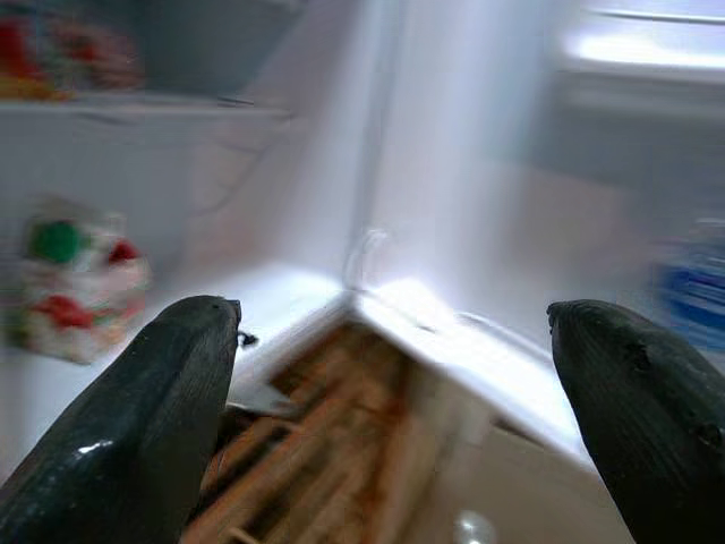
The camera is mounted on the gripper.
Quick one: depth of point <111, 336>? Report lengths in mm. Its depth is about 337 mm.
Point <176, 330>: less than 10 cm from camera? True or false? True.
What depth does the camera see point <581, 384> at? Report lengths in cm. It's 8.7 cm away.
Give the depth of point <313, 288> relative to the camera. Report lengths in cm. Maybe 49.5 cm.
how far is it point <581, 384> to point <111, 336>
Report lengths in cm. Estimated: 34.0 cm.
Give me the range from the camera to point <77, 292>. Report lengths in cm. About 31.8 cm.
